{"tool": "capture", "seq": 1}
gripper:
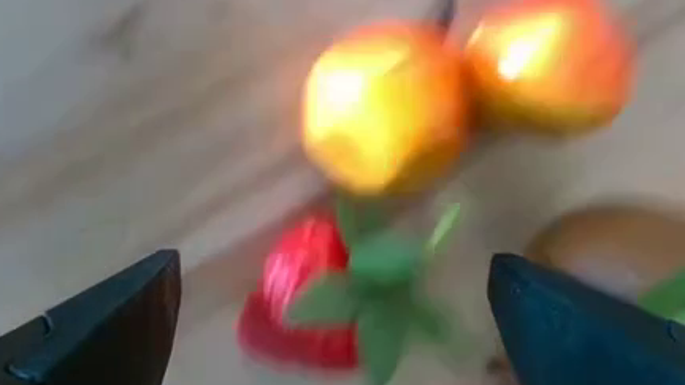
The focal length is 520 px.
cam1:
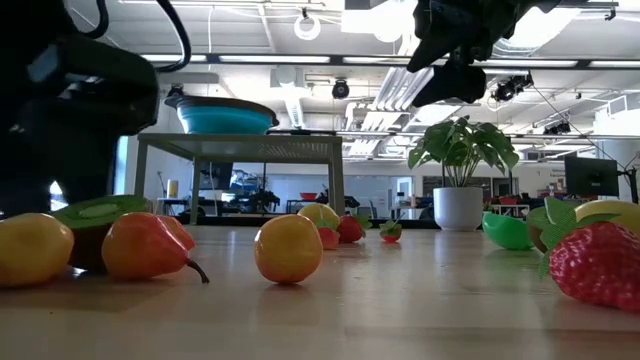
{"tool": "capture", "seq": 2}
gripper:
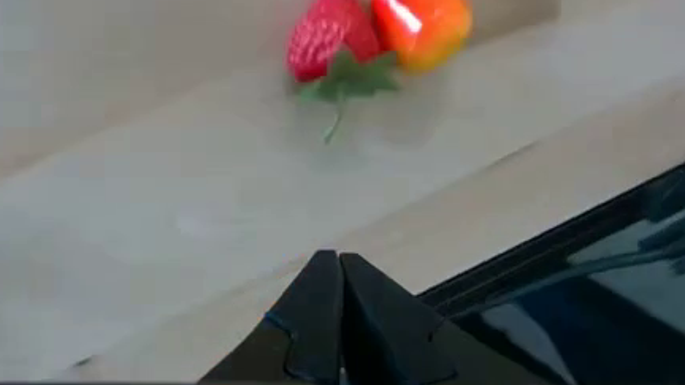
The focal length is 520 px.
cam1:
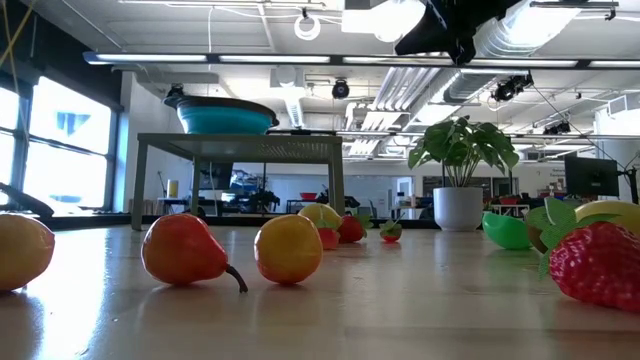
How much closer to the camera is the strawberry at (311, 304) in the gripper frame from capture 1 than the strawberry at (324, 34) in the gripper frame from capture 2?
6.9 centimetres
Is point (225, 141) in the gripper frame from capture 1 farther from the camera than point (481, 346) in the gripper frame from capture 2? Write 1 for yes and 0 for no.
1
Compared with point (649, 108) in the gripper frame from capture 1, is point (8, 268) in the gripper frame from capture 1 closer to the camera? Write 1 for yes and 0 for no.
1
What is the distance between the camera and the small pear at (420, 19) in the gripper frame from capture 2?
17.3 centimetres
